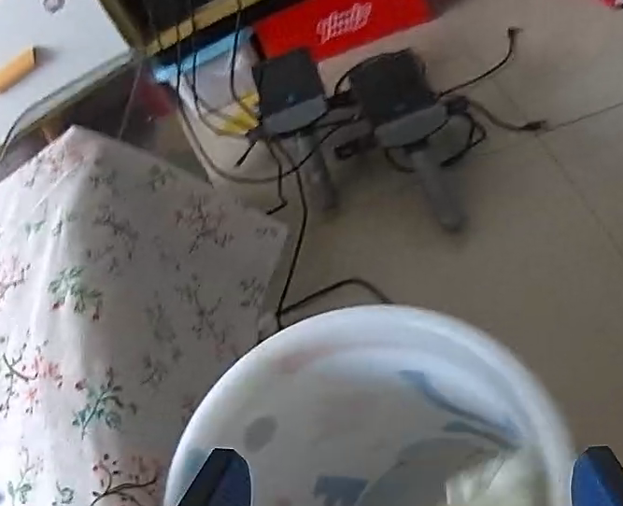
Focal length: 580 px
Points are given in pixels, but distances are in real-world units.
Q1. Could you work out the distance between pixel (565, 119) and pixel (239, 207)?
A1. 17.7 in

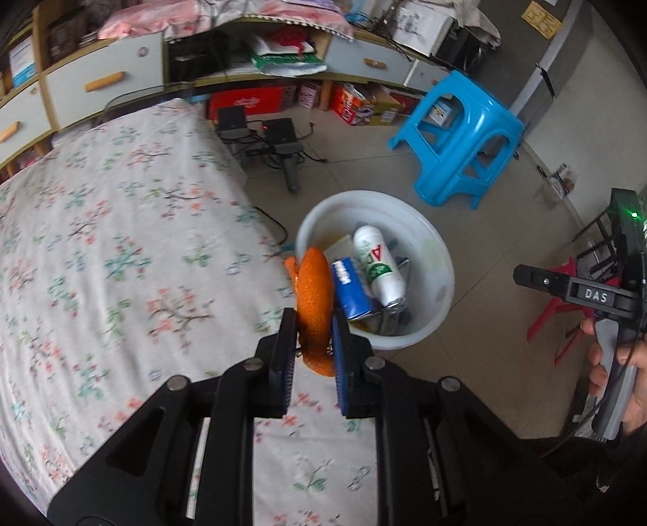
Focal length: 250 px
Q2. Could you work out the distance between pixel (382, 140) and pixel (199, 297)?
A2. 40.9 in

